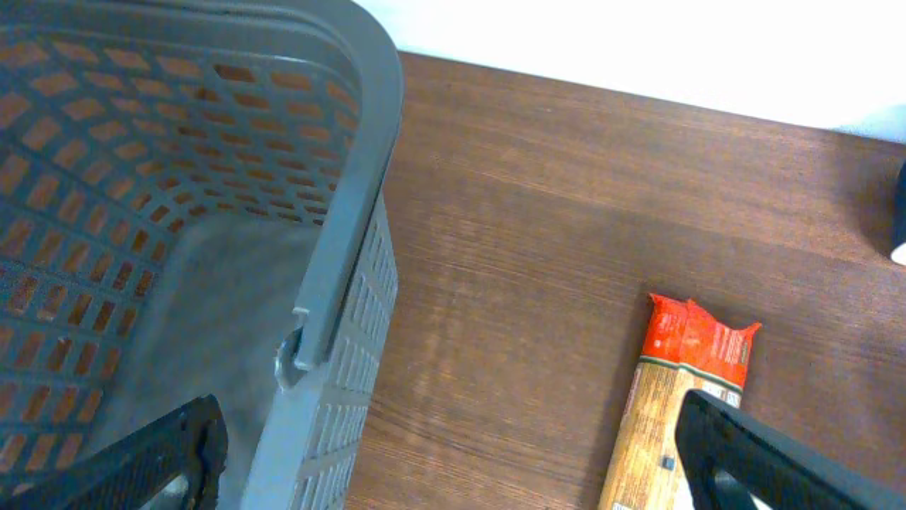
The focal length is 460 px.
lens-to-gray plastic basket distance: 442 mm
